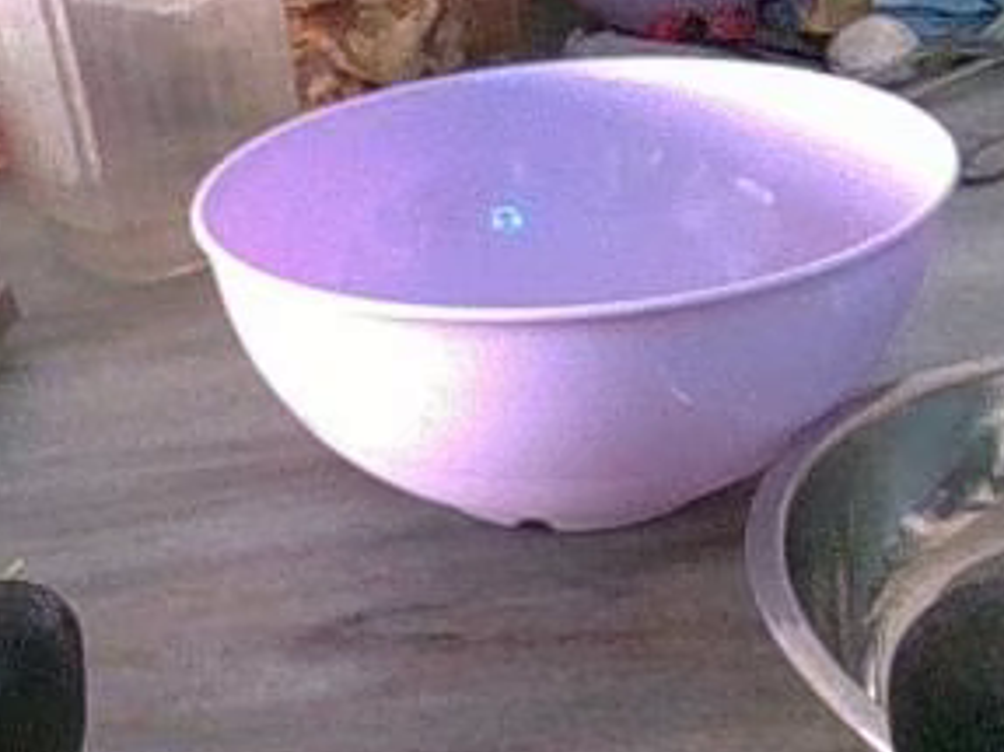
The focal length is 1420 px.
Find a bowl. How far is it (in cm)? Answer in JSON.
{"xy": [589, 323], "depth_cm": 20.5}
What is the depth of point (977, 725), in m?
0.087
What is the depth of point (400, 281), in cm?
29.8
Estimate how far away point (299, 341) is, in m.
0.230
